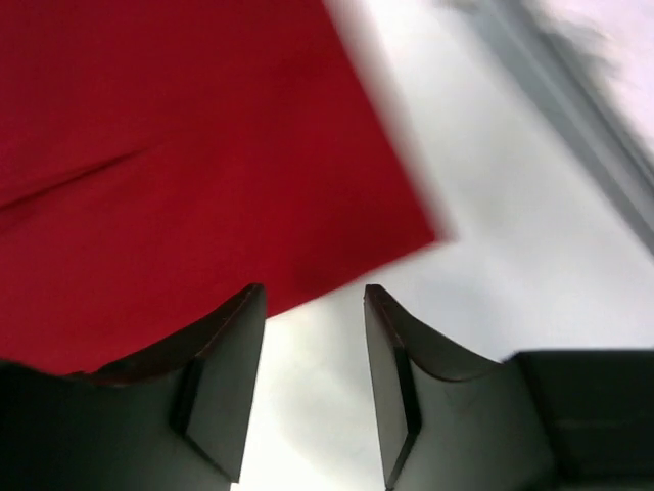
In order to align with the rail near [572, 114], should the arm translate left or right?
Answer: Right.
What advance is still needed to bring the fingertips level with the rail near [572, 114] in metres?
Answer: 0.079 m.
